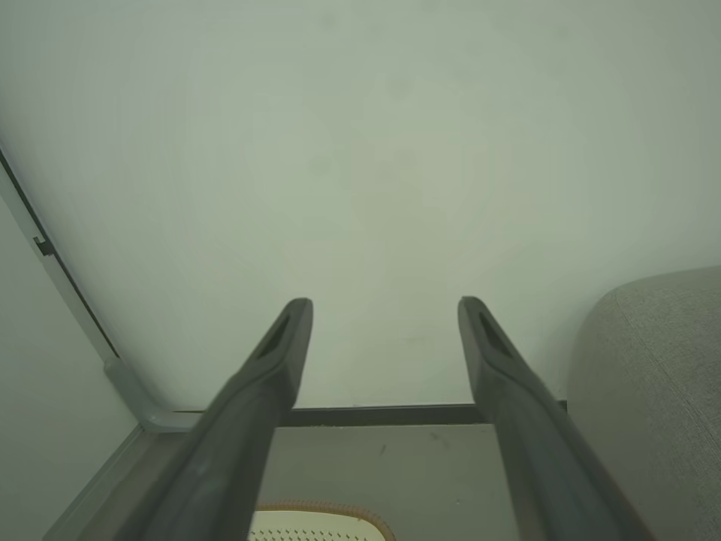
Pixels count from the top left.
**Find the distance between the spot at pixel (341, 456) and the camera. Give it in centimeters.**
Along the camera's viewing axis, the spot at pixel (341, 456) is 71.4 centimeters out.

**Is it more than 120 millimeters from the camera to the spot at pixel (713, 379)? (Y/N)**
Y

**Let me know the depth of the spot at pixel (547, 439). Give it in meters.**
The camera is separated from the spot at pixel (547, 439) by 0.060 meters.

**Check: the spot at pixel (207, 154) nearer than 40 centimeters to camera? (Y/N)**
N

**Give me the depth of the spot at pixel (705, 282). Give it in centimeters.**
The camera is separated from the spot at pixel (705, 282) by 37.1 centimeters.

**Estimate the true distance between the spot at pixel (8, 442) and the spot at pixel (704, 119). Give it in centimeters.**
The straight-line distance between the spot at pixel (8, 442) and the spot at pixel (704, 119) is 111.9 centimeters.

